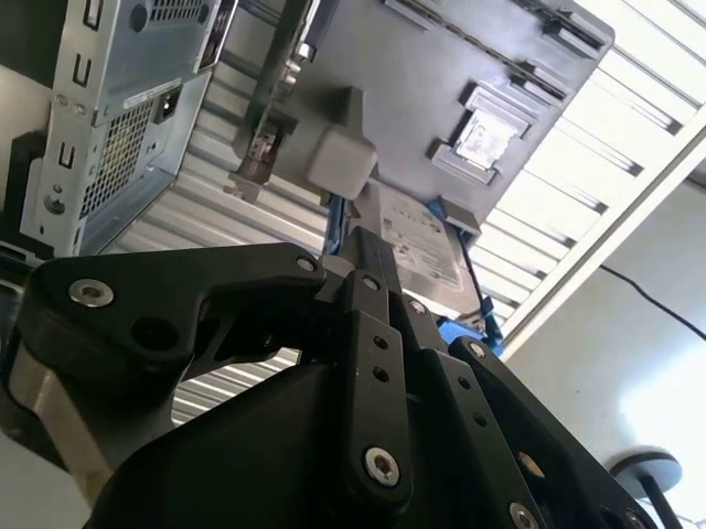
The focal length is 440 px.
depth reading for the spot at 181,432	6.1 centimeters
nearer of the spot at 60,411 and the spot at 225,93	The spot at 60,411
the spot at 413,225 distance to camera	31.9 centimeters
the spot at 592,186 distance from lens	36.8 centimeters
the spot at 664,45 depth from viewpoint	31.1 centimeters
